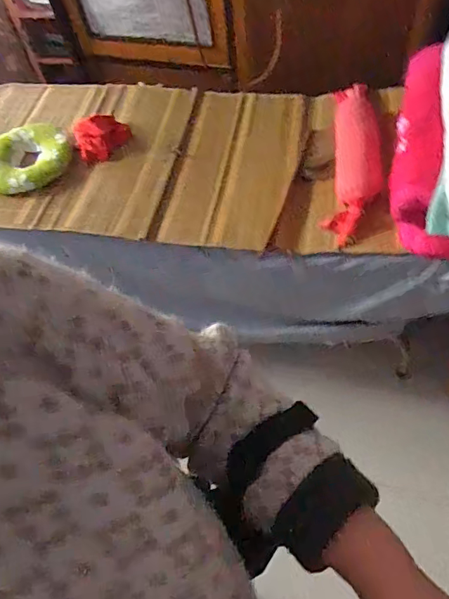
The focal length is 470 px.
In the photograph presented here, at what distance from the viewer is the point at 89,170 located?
1243 millimetres

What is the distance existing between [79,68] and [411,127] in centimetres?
126.7

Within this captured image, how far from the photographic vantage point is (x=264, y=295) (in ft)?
3.776

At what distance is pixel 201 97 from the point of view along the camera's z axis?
1298mm

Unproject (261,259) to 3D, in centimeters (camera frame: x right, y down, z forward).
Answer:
(8.8, -9.5, 109.4)

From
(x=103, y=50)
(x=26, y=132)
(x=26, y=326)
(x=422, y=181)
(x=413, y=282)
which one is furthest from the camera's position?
(x=103, y=50)

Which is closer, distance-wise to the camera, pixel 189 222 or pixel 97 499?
pixel 97 499

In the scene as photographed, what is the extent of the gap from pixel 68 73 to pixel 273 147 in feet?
3.148

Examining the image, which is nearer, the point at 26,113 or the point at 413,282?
the point at 413,282

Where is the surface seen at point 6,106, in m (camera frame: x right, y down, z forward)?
(-0.605, -0.539, 1.322)

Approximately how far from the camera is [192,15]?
1326 mm

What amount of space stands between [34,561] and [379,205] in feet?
3.402

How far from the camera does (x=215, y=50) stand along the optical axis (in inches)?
57.53

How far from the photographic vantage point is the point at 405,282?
3.416 feet

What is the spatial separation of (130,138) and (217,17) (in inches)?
17.08

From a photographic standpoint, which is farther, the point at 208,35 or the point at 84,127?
the point at 208,35

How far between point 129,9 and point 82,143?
45.2cm

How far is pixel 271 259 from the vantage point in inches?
42.96

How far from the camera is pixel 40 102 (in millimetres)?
1307

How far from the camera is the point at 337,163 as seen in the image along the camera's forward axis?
1.193m

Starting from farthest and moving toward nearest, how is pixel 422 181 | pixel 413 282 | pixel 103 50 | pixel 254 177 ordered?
pixel 103 50 > pixel 254 177 > pixel 413 282 > pixel 422 181

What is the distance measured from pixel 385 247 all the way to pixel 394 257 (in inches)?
1.55

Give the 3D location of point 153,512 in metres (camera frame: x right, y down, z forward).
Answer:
(-0.033, 0.100, 0.223)
